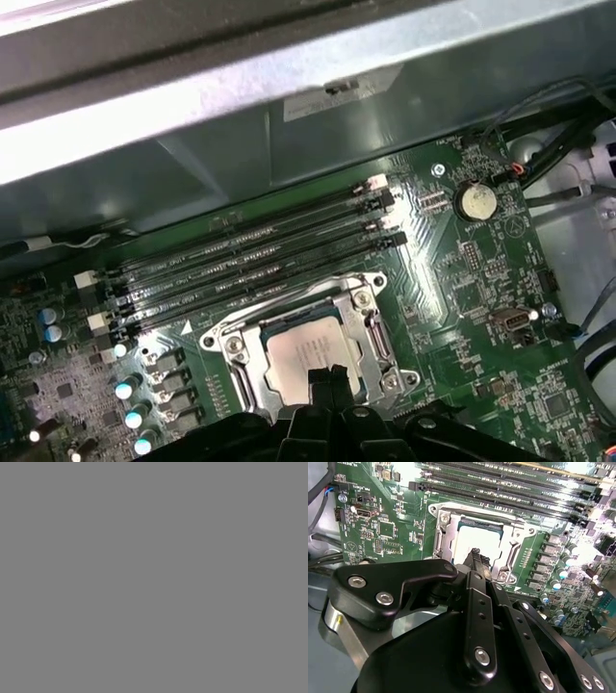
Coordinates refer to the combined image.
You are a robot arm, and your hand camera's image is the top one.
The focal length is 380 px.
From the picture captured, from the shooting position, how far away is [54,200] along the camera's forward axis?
111 mm

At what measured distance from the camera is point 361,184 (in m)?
0.196

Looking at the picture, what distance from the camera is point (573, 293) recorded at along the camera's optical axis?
229 millimetres

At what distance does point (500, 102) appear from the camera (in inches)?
6.93

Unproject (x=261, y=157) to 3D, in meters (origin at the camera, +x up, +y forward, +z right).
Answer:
(0.027, 0.131, -0.015)

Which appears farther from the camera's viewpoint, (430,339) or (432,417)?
(430,339)

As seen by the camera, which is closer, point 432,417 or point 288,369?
point 432,417

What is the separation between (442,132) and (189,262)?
5.92 inches

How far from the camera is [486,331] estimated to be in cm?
21.0

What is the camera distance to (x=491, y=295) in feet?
0.693

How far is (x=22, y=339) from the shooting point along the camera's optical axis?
189 mm

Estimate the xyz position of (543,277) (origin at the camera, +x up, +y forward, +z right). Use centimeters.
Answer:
(-2.4, 21.1, 13.2)

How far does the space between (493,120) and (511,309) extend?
0.337 ft

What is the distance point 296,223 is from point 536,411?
0.170m

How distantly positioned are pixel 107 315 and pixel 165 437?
2.77 inches

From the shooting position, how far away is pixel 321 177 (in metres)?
0.203

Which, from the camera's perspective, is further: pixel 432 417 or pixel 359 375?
pixel 359 375
